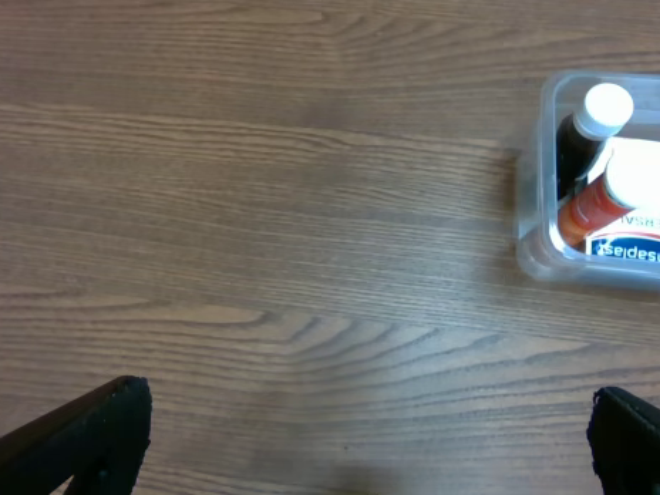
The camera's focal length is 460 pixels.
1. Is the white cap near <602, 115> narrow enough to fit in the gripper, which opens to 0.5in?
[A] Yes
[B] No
B
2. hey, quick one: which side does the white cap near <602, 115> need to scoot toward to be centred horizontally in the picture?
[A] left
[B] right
A
